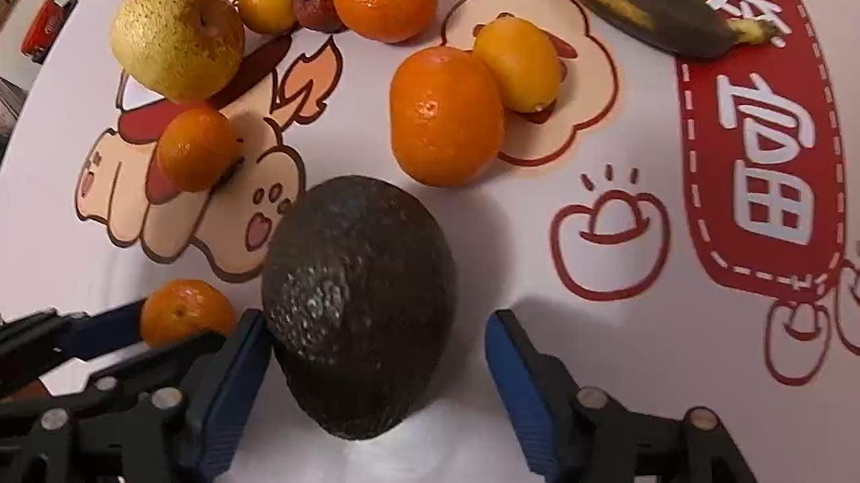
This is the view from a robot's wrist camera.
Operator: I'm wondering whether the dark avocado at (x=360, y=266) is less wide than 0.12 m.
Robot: Yep.
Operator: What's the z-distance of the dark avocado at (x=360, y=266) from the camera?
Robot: 0.101 m.
